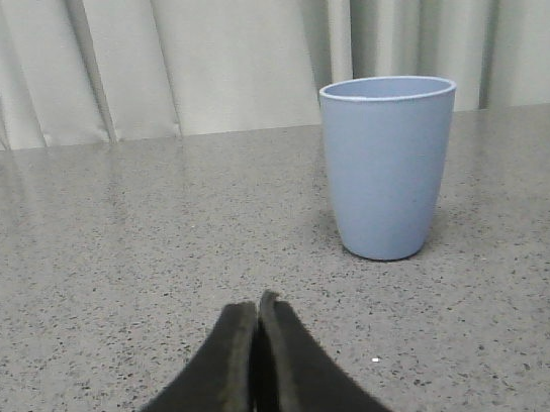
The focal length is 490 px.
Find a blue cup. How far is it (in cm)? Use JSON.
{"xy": [386, 167], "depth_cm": 28.1}
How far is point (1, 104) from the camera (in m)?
0.650
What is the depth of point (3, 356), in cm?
25.7
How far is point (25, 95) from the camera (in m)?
0.642
